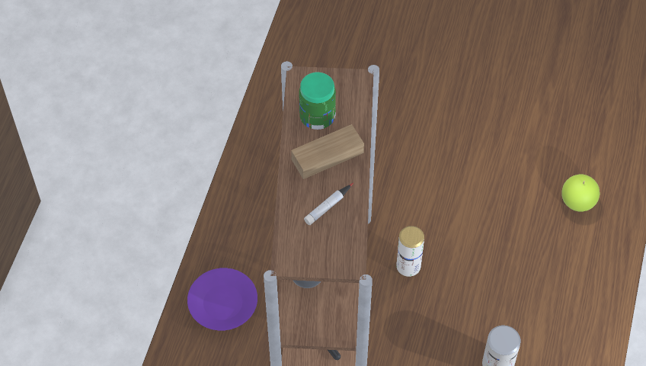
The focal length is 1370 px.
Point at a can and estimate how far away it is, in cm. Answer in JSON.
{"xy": [410, 251], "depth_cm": 287.9}
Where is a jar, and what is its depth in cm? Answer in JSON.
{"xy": [317, 101], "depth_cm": 243.5}
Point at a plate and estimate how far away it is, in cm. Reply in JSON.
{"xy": [222, 299], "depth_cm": 294.4}
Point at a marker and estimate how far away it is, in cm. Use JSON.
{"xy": [326, 205], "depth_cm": 240.8}
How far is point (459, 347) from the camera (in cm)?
288.8
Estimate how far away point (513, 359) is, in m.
2.787
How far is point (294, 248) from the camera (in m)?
2.380
